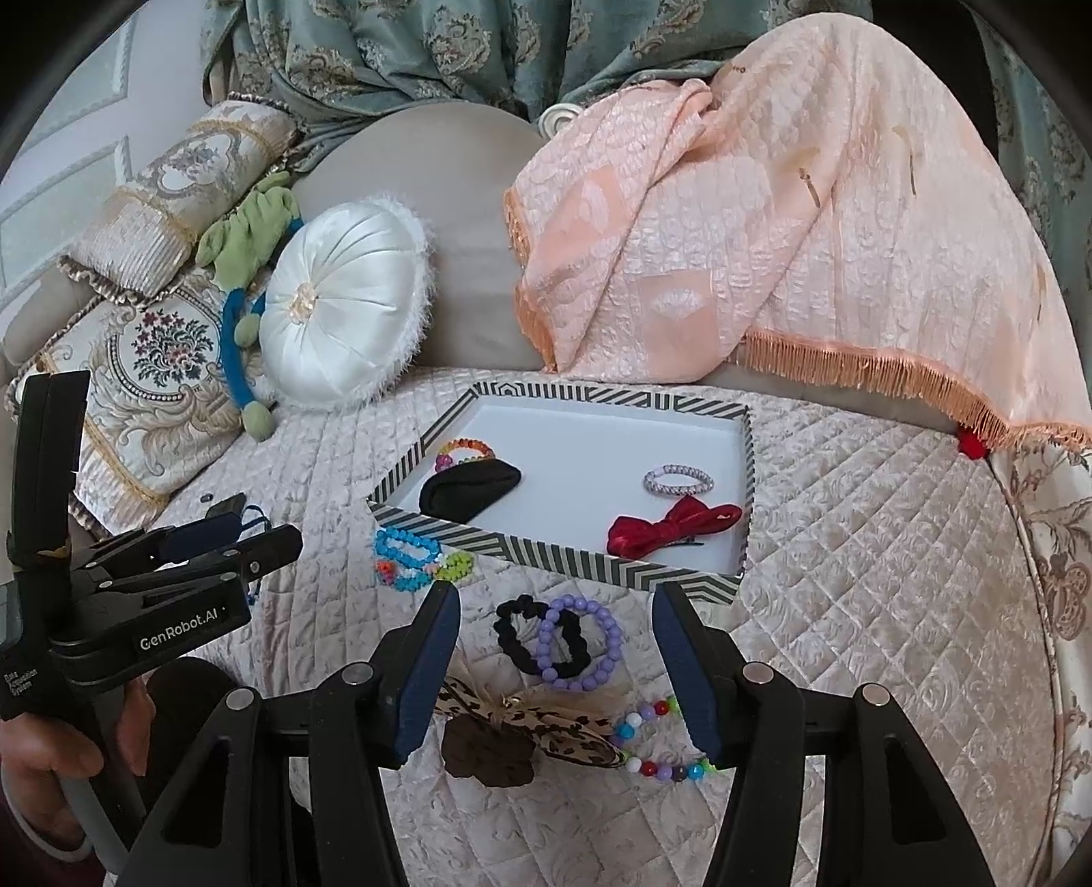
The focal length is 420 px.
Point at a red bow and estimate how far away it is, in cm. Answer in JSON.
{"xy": [673, 523], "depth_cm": 31.8}
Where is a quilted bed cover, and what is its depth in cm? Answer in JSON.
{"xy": [852, 580], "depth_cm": 26.9}
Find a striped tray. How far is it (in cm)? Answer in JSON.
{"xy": [546, 549], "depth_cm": 30.5}
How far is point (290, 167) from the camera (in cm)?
63.0
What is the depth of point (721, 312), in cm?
43.3
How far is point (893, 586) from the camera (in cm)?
25.3
